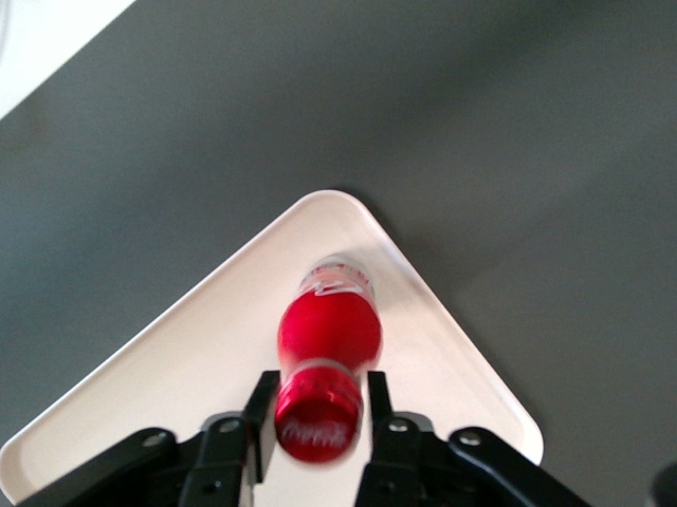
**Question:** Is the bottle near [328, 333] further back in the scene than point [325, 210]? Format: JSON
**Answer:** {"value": false}

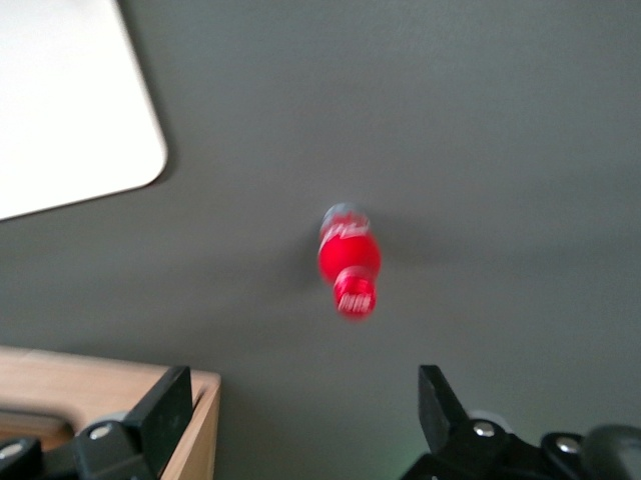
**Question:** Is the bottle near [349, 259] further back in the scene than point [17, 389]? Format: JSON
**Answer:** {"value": false}

